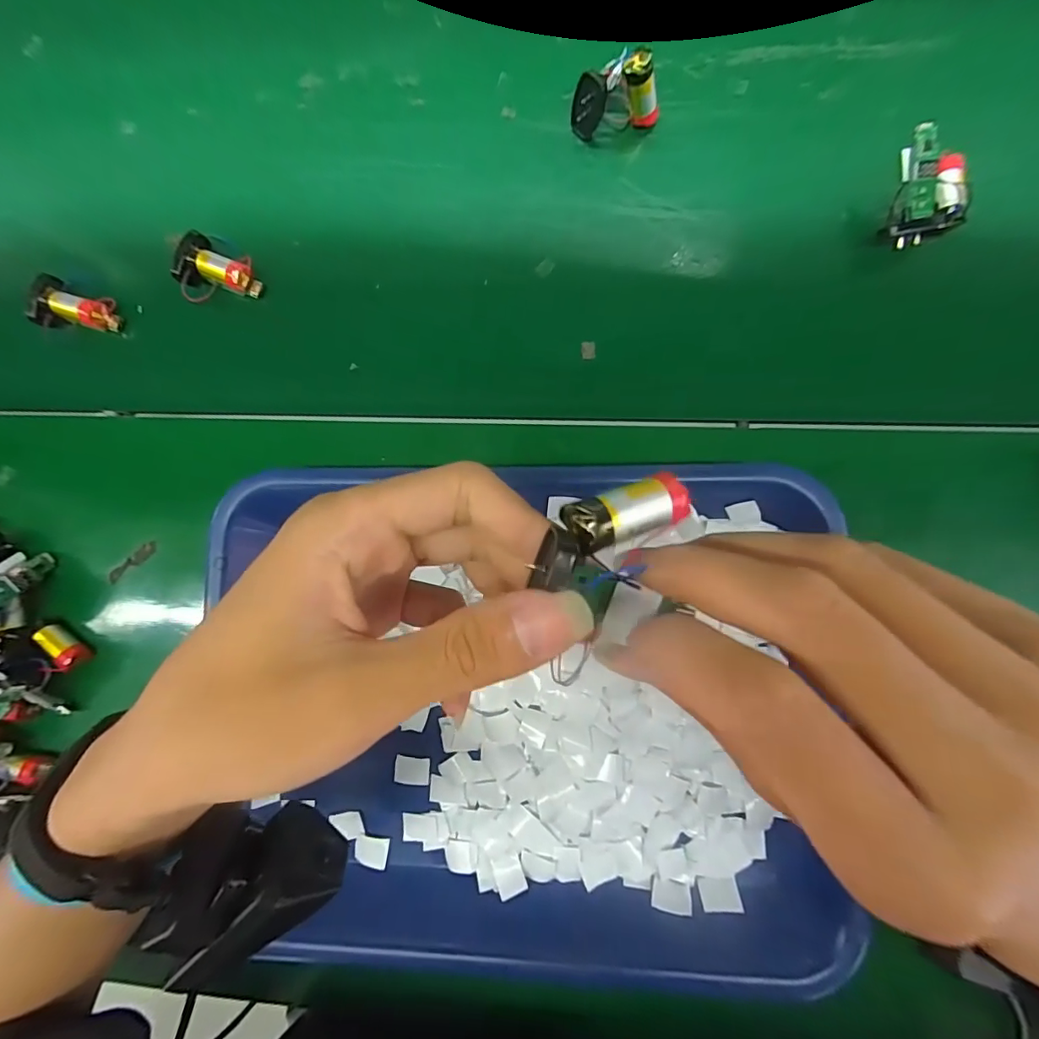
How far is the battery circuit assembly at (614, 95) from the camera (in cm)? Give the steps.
Opposite edges: (638, 46), (638, 131)
True span ≈ 5.0 cm
Span in pixels = 131 - 46 = 85 px
Focal length ≈ 480 px
Depth = focal length · true span / span in pixels = 480 · 5.0 / 85 = 28.2 cm
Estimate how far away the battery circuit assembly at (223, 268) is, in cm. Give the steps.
Opposite edges: (174, 250), (262, 296)
True span ≈ 6.4 cm
Span in pixels = √((262 - 174)² + (296 - 250)²) = 99 px
Depth = focal length · true span / span in pixels = 480 · 6.4 / 99 = 31.0 cm
